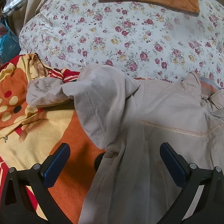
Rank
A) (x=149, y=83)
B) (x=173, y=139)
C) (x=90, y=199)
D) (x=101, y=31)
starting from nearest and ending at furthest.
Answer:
1. (x=90, y=199)
2. (x=173, y=139)
3. (x=149, y=83)
4. (x=101, y=31)

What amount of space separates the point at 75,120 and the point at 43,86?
0.171m

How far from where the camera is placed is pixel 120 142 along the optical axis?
13.6cm

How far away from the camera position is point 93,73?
0.132 meters

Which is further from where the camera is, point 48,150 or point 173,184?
point 48,150

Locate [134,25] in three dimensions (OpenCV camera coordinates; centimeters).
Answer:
(7.3, -28.8, 26.2)

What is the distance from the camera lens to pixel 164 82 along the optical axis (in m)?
0.263

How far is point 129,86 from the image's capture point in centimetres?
20.0

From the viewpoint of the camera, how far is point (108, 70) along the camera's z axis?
155 millimetres

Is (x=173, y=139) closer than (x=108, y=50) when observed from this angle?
Yes

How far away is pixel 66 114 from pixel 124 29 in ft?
1.042

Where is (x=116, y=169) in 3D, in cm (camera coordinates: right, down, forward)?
(0.5, 6.7, 11.0)

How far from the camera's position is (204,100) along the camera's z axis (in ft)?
0.754

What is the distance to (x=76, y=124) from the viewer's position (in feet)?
0.599

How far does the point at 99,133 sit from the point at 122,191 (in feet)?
0.259

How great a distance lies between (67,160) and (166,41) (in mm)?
390

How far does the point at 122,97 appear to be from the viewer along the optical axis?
0.156 meters
